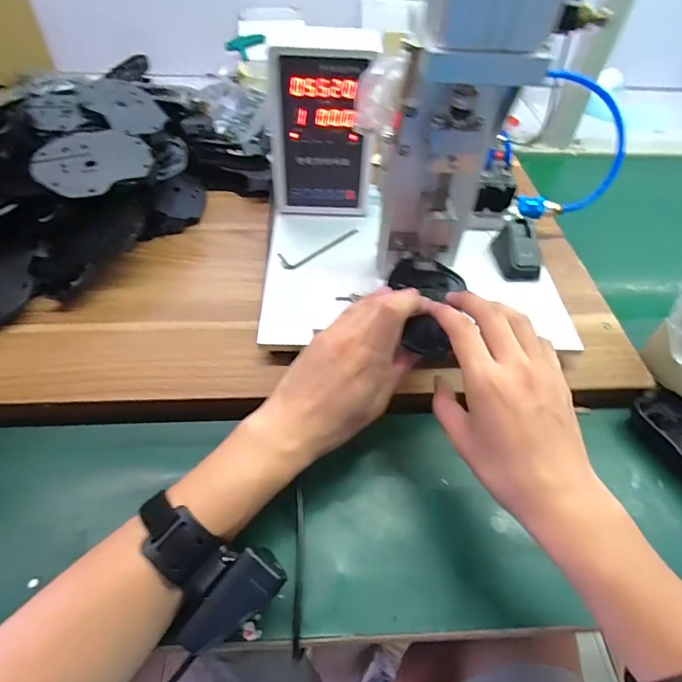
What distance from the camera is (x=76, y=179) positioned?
0.466 meters

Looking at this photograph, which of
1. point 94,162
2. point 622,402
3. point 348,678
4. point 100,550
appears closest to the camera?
point 100,550

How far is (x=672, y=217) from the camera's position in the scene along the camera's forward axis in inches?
41.85

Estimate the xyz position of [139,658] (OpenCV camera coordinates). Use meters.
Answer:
(-0.125, 0.197, 0.283)

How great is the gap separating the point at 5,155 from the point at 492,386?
1.762 feet

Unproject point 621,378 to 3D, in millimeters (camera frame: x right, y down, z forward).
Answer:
(269, 36, 437)

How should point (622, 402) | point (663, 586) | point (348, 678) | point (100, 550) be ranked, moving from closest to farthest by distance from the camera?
point (663, 586) → point (100, 550) → point (622, 402) → point (348, 678)

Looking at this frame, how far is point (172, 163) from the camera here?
1.739 ft

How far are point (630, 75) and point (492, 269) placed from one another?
922 mm

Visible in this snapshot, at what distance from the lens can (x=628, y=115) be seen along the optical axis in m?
0.904

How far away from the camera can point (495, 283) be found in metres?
0.488

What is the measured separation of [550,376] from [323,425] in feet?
0.520

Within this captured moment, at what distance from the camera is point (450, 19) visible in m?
0.247

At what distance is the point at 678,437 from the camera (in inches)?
16.41

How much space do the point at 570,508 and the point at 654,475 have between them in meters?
0.196

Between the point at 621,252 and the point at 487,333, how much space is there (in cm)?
106.8

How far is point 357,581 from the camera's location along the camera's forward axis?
33.9 centimetres

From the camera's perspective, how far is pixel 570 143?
0.807m

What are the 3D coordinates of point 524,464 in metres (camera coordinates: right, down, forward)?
(0.112, 0.076, 0.279)

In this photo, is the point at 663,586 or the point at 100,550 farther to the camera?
the point at 100,550

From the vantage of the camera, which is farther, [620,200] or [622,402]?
[620,200]

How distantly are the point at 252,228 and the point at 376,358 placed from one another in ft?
1.020

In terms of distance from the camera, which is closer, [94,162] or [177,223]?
[94,162]
